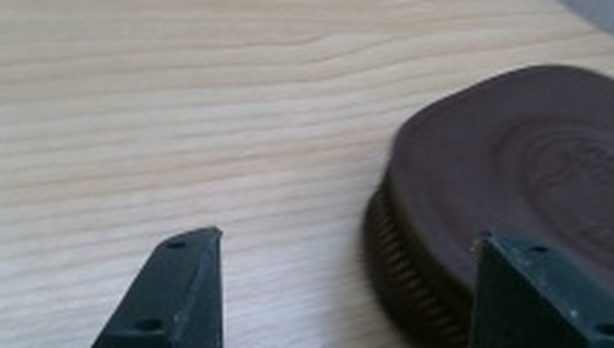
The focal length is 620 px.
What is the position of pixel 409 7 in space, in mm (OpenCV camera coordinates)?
(39, -63, 244)

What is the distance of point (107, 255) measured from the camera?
0.471 feet

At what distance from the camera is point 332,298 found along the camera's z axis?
148 mm

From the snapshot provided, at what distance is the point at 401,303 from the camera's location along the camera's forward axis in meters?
0.135

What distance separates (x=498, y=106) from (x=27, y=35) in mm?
138

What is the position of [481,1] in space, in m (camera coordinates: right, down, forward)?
(0.069, -0.068, 0.258)

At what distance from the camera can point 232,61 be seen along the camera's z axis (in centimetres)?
20.0

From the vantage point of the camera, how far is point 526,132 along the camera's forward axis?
15.8cm

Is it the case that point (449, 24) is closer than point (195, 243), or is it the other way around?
point (195, 243)

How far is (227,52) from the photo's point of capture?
0.202 meters

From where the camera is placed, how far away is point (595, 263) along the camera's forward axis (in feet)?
0.430

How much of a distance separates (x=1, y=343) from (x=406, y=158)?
0.096 metres

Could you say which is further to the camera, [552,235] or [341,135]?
[341,135]

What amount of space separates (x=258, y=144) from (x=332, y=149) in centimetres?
2.2

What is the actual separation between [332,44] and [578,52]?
101mm

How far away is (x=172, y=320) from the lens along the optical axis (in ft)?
0.242

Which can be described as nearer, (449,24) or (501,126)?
(501,126)

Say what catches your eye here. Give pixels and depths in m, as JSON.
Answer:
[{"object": "pouch", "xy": [601, 212], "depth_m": 0.142}]
